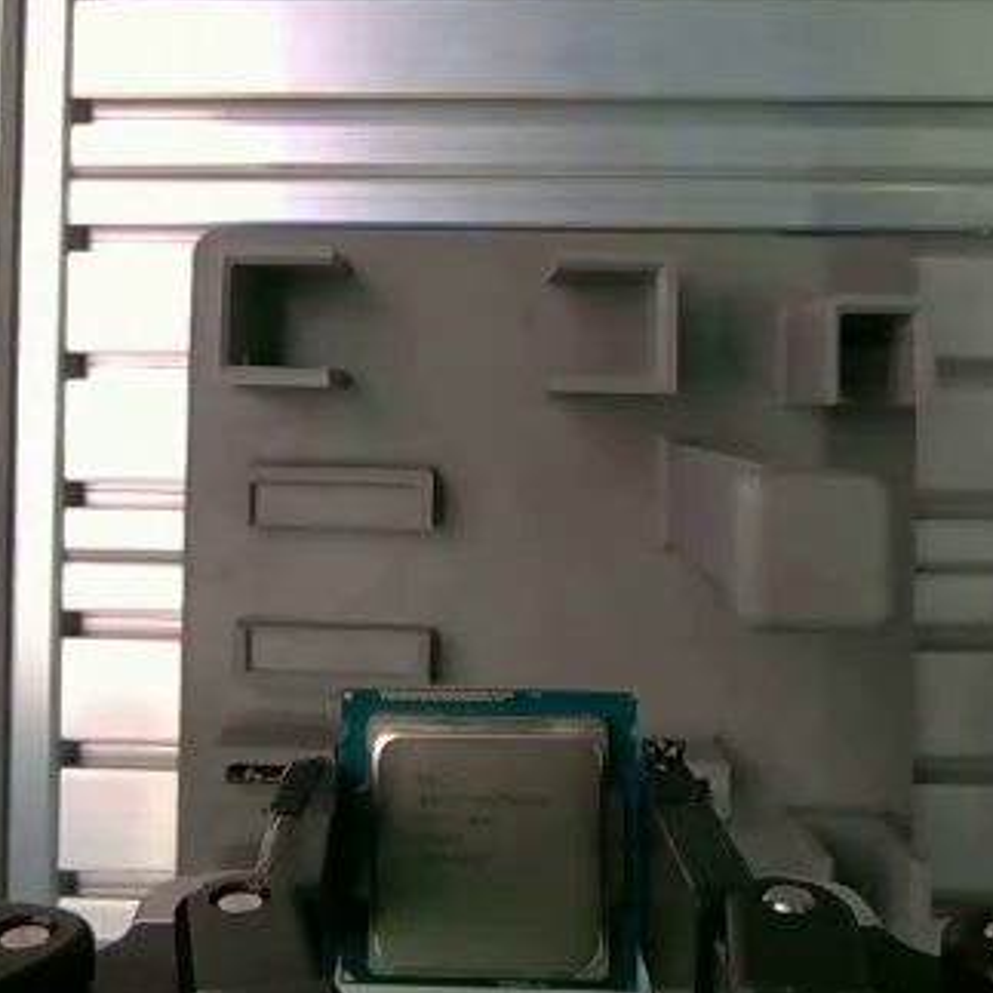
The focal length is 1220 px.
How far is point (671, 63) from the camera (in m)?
0.38
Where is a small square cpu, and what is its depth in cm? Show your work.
Location: (496, 794)
Endpoints: (490, 693), (490, 982)
Apparent size = 982 - 693 = 289 px
Real size ~ 3.4 cm
Distance from the camera = focal length * real size / apparent size = 1220 * 3.4 / 289 = 14.4 cm
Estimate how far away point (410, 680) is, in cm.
35.4
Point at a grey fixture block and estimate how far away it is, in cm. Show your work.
Location: (791, 545)
Endpoints: (776, 471), (776, 628)
Apparent size = 628 - 471 = 157 px
Real size ~ 2.9 cm
Distance from the camera = focal length * real size / apparent size = 1220 * 2.9 / 157 = 22.5 cm
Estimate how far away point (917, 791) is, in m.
0.36
